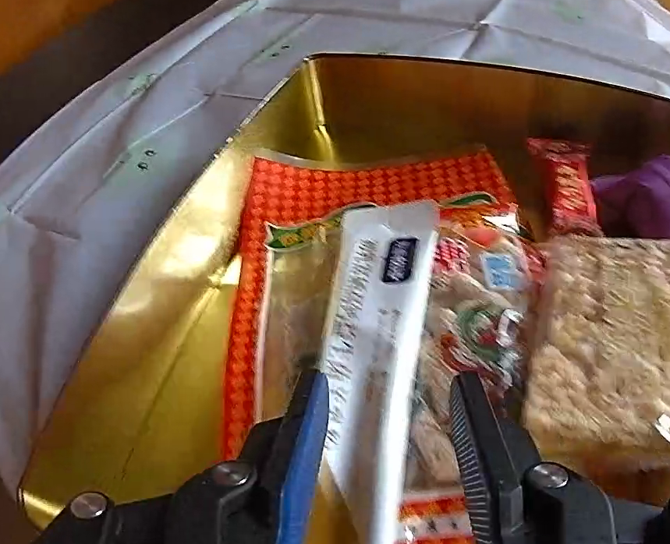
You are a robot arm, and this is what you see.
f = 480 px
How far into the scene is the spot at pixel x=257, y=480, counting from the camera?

about 0.079 meters

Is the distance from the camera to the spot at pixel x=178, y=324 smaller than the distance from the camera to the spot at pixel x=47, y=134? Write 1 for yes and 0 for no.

1

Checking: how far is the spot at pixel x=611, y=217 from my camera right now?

about 0.203 meters

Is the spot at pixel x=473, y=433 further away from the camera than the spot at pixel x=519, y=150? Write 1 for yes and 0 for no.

0

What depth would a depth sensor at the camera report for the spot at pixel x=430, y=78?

about 0.250 meters

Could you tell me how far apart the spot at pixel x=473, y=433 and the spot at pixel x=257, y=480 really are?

about 0.043 meters

